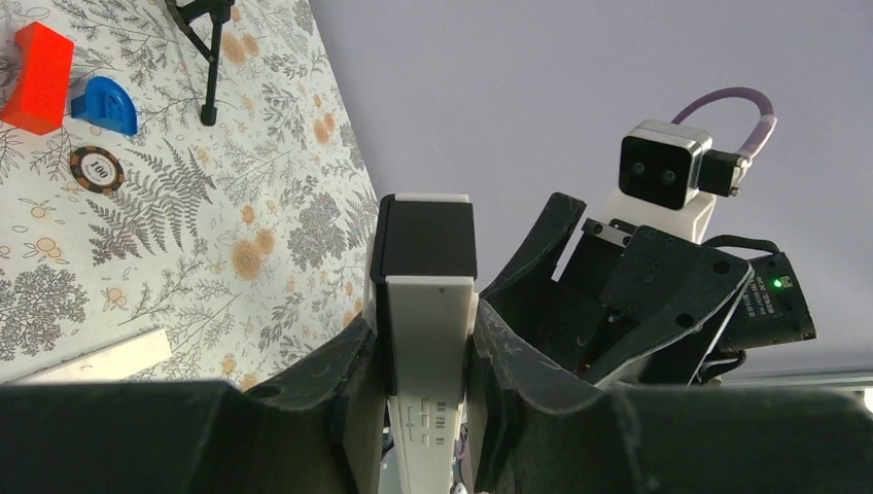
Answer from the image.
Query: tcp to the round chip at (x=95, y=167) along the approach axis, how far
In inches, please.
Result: 8.0 in
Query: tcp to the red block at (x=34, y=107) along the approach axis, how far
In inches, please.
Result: 7.6 in
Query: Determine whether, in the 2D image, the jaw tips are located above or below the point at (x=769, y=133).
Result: below
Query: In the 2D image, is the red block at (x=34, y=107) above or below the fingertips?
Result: above
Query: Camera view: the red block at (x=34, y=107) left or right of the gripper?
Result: left
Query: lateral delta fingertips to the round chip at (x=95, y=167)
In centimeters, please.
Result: left 28.1 cm
